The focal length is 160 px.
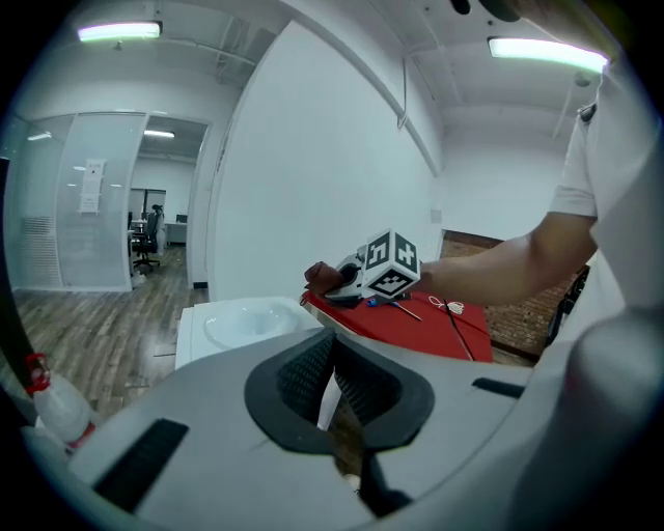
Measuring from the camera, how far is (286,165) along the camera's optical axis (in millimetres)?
528

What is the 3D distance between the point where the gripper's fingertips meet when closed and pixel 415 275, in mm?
156

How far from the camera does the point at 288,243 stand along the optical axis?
0.62 metres

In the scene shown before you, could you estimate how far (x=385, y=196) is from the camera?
101.1cm

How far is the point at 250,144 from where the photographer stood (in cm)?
42.1

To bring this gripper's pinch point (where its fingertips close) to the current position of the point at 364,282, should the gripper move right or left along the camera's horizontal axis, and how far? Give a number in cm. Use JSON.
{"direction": "right", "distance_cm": 4.1}

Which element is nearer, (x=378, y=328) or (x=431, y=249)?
(x=378, y=328)

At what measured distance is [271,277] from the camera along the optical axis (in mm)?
599

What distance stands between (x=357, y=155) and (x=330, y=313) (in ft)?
2.67

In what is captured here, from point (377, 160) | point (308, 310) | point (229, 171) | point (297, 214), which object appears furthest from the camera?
point (377, 160)

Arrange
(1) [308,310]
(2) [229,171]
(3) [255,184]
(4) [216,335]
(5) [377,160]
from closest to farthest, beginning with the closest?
1. (4) [216,335]
2. (2) [229,171]
3. (3) [255,184]
4. (1) [308,310]
5. (5) [377,160]

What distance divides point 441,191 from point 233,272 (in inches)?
97.62

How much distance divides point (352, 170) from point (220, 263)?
2.429 ft

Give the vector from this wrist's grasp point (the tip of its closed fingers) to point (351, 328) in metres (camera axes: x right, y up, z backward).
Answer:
(0.059, -0.196, -0.438)

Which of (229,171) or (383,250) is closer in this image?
(383,250)

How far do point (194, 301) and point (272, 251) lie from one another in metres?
1.81

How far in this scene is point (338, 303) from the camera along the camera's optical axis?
329mm

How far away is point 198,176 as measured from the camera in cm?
152.1

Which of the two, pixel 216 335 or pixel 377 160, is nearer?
pixel 216 335

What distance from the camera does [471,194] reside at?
154.5cm

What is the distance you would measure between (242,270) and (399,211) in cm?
119.3

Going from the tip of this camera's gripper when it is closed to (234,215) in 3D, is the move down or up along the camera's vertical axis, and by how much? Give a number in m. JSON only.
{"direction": "up", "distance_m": 0.203}

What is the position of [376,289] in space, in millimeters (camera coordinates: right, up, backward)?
(68, -46, -240)

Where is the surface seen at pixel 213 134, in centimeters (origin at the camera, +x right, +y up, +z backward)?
(-160.6, 170.1, -144.5)

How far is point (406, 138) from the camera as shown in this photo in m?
1.06

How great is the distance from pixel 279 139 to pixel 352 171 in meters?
0.41

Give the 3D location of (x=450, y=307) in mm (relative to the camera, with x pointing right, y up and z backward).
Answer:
(672, -268, -751)
